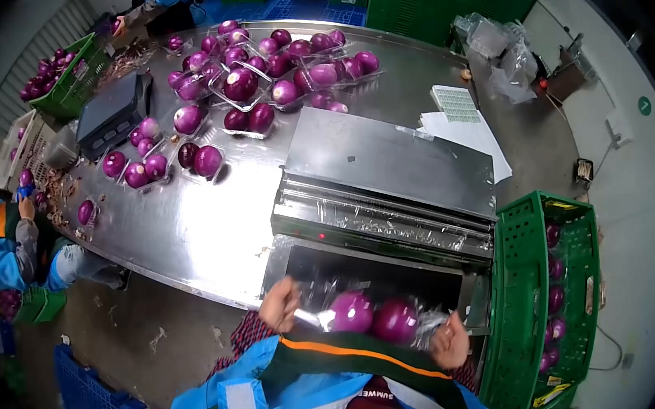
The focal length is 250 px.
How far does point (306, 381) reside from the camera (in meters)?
0.22

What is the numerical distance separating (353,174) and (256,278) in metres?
0.35

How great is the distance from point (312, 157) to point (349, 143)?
0.286 ft

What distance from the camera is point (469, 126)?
30.20 inches

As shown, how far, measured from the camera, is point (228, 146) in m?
0.72

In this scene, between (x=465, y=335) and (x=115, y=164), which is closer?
(x=465, y=335)

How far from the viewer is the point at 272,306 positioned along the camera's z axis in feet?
1.23

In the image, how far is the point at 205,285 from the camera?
58.3 cm

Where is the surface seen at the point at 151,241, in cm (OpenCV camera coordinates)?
(-55.3, 11.1, 62.9)

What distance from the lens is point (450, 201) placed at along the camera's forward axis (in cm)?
49.2

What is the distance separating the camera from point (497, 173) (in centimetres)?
68.7

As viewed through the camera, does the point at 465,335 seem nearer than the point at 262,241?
Yes

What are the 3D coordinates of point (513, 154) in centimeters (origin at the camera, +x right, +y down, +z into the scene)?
(71.7, -20.3, 73.9)

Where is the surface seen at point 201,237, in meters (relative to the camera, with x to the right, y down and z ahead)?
(-0.351, 0.089, 0.623)

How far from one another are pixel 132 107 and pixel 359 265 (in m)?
0.95

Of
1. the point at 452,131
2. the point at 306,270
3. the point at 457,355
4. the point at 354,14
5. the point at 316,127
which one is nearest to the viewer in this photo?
the point at 457,355

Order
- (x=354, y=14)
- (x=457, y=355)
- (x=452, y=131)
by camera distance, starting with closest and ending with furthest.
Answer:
(x=457, y=355), (x=452, y=131), (x=354, y=14)

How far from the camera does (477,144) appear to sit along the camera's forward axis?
733mm

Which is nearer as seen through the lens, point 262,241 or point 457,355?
point 457,355

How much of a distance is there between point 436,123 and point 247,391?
872 mm

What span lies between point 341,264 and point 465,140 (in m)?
0.61

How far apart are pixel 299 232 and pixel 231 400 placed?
0.36 meters

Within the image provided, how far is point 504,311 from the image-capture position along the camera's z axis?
50.4 cm
